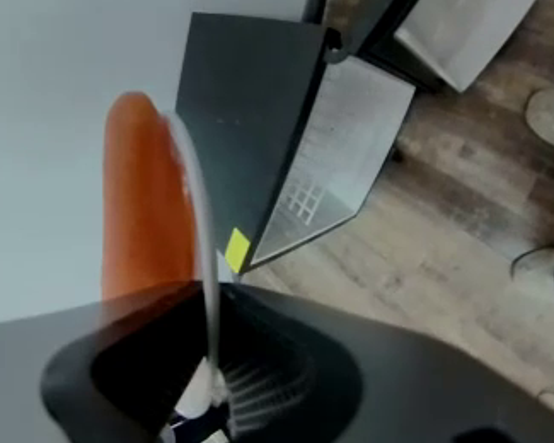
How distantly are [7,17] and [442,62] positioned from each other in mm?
735

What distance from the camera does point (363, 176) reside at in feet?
2.28

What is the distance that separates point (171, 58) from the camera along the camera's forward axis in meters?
0.43

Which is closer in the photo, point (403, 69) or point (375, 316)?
point (403, 69)

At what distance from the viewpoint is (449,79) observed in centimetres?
39.2

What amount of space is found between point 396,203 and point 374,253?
6.54 inches

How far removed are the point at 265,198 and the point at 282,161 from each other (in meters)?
0.07

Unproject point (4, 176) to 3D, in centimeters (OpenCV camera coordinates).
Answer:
(-53.5, -5.4, 33.2)

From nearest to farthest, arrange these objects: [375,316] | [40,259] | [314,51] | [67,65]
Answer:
[314,51], [67,65], [40,259], [375,316]

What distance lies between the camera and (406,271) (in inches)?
29.30

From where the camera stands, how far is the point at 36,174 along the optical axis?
15.00 inches

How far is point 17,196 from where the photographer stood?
37.6cm

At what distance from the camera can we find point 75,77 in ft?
1.06

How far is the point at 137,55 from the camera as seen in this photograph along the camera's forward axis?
375 millimetres

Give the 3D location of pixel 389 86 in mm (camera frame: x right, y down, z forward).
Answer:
(285, -305, 560)

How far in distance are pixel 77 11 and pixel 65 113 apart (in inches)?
7.83
